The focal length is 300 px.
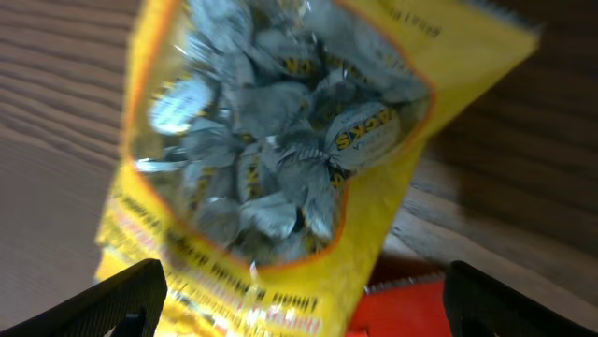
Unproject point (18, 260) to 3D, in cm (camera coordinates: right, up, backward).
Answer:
(-21.2, -6.8, -22.5)

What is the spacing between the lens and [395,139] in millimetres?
89

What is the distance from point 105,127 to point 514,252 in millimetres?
197

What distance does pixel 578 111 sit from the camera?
9.5cm

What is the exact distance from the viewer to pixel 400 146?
9.0 centimetres

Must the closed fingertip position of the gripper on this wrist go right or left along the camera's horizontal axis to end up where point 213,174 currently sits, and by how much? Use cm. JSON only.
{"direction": "left", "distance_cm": 2.6}

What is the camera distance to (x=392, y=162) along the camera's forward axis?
9.3 cm

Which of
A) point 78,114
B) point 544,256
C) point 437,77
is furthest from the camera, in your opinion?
point 78,114

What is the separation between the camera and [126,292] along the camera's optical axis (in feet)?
0.25

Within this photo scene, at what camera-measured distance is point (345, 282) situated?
9.4cm

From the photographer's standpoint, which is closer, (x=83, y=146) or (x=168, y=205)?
(x=168, y=205)

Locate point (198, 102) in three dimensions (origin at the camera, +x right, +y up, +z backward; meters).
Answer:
(-0.032, 0.020, -0.093)

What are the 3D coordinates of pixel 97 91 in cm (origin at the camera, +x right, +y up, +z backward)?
(-10.6, 4.0, -15.6)

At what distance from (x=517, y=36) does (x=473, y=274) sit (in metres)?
0.07

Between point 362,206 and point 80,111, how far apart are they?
0.529 feet

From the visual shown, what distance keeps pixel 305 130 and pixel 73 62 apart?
0.14m

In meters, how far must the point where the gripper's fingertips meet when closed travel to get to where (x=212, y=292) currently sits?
0.03

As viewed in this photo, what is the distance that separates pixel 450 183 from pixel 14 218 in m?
0.28

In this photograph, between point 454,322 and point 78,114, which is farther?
point 78,114

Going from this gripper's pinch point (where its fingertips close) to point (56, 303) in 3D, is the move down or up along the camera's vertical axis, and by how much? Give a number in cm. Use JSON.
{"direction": "down", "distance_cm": 6.6}

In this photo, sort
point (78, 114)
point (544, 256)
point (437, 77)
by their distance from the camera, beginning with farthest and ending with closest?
point (78, 114) > point (544, 256) > point (437, 77)

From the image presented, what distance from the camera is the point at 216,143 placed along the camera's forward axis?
9.4cm

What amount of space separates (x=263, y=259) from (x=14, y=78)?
19.1cm

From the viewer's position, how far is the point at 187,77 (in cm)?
9.2

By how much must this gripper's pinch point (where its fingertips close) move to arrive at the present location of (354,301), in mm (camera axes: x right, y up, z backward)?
(18, -9, -3)

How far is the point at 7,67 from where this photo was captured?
6.79 inches

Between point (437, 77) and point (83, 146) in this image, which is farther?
point (83, 146)
